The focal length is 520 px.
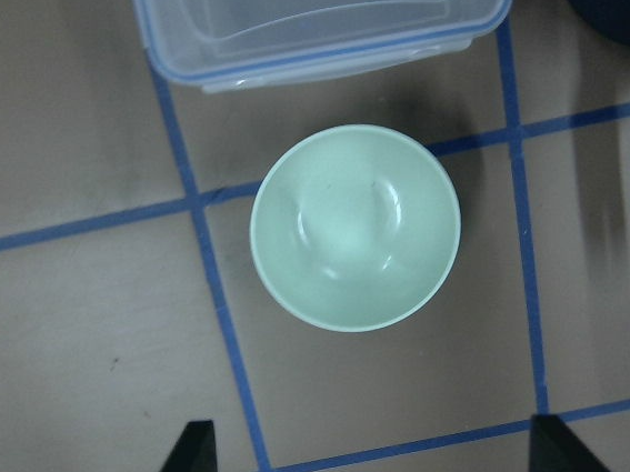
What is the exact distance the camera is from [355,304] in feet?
1.184

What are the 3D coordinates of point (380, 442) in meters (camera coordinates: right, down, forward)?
(0.055, 0.173, 0.426)

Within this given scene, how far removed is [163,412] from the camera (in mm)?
421

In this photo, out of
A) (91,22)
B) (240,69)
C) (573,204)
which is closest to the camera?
(240,69)

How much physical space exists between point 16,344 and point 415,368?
0.314 m

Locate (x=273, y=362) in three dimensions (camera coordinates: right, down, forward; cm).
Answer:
(-3.3, 10.1, 41.0)

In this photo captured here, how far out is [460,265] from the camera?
1.278ft

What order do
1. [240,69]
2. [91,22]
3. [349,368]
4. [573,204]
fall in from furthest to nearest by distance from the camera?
[349,368], [573,204], [91,22], [240,69]

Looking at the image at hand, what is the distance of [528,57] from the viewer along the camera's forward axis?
1.159 feet

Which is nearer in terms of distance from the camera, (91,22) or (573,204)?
(91,22)

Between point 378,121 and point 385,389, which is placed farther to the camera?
point 385,389

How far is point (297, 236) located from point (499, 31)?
0.650 feet

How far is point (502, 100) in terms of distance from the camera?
0.360 metres

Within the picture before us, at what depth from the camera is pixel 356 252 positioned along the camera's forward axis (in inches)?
15.04

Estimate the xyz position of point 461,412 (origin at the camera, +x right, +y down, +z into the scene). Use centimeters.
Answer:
(12.1, 14.6, 41.9)

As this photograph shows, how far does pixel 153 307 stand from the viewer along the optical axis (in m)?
0.399

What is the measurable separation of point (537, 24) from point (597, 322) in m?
0.229

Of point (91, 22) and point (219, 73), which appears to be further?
point (91, 22)

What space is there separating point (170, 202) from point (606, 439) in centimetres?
40.4

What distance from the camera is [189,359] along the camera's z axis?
41.0cm

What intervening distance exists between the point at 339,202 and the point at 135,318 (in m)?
0.182

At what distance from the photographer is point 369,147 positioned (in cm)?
34.2

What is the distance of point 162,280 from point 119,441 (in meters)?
0.147
